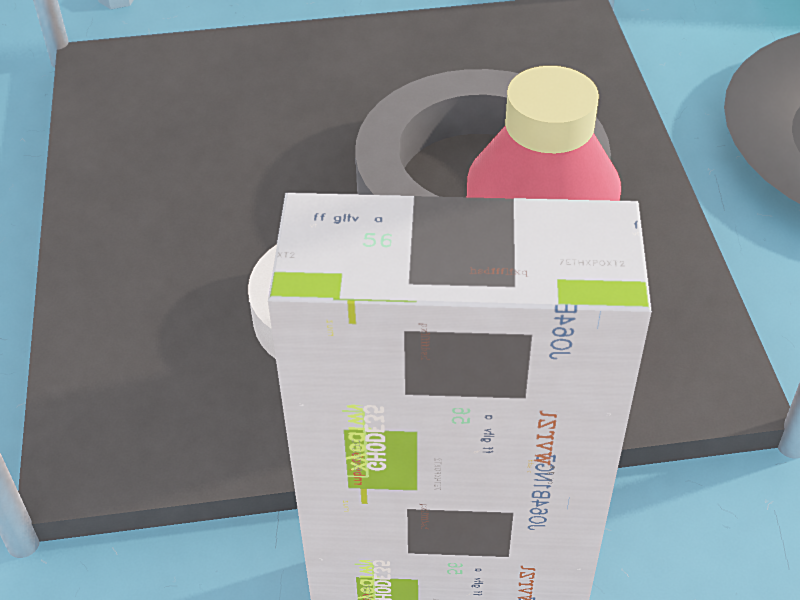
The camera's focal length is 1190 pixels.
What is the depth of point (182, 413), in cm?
47.3
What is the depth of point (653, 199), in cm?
55.1
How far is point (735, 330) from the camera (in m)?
0.498
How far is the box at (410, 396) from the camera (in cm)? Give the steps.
Physical size ~ 9.0 cm
Opposite edges: (281, 396), (632, 396)
Size in the image = 632 - 281 = 351 px
Distance from the camera = focal length * physical size / size in the image = 1190 * 9.0 / 351 = 30.5 cm
